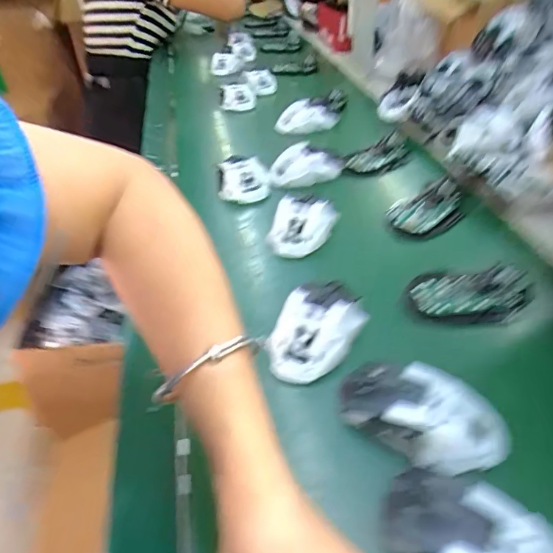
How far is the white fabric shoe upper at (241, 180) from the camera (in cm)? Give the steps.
Endpoints: (219, 180), (270, 180)
True size ≈ 7.2 cm
Apparent size = 270 - 219 = 51 px
Focal length ≈ 450 px
Depth = focal length * true size / apparent size = 450 * 7.2 / 51 = 63.5 cm
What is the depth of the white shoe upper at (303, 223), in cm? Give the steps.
Endpoints: (270, 226), (334, 226)
True size ≈ 7.5 cm
Apparent size = 334 - 270 = 64 px
Depth = focal length * true size / apparent size = 450 * 7.5 / 64 = 52.7 cm
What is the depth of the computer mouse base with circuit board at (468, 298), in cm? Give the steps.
Endpoints: (407, 302), (531, 290)
True size ≈ 12.0 cm
Apparent size = sqrt((531 - 407)^2 + (302 - 290)^2) = 125 px
Depth = focal length * true size / apparent size = 450 * 12.0 / 125 = 43.2 cm
